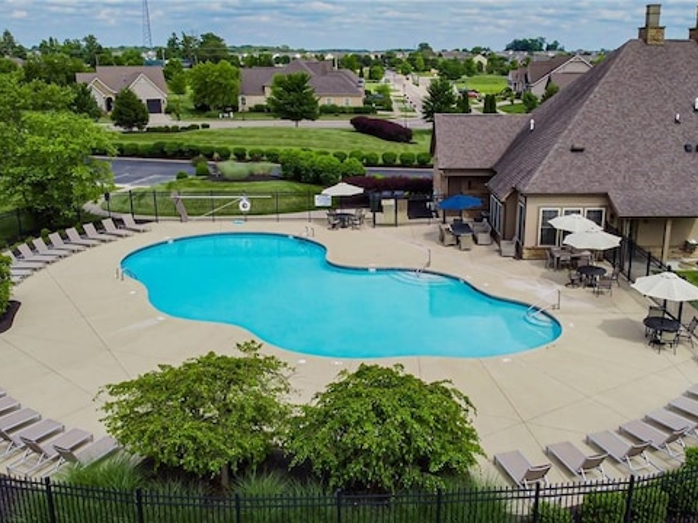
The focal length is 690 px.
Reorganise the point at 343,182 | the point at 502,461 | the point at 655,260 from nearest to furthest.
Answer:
the point at 502,461
the point at 655,260
the point at 343,182

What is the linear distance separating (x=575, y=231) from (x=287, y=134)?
4885 cm

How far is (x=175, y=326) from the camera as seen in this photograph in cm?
2212

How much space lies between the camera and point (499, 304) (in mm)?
24133

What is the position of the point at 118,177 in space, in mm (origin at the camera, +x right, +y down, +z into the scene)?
(-16135, -5872, 49341)

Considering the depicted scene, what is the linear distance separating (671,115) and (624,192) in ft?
16.2

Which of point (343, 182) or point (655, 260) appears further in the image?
point (343, 182)

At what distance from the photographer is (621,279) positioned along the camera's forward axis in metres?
25.5

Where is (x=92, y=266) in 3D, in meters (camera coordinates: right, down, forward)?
(-10.34, 0.20, 28.44)

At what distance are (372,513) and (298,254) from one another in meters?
20.9

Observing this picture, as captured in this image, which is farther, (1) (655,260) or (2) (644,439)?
(1) (655,260)

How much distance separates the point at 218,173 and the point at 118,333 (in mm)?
26358

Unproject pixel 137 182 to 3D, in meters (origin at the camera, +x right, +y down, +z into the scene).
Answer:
(-14.31, -5.38, 47.61)

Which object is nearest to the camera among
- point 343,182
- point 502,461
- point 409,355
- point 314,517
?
point 314,517

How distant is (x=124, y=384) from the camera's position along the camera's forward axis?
43.5 ft

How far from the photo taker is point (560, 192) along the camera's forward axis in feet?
88.2

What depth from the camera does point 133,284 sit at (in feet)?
86.6

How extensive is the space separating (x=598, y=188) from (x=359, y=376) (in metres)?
17.7

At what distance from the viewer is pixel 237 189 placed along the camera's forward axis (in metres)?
41.1

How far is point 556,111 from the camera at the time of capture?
3287 centimetres

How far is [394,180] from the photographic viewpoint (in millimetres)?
38541

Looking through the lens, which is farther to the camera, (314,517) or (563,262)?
(563,262)

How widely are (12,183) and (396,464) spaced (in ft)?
88.2
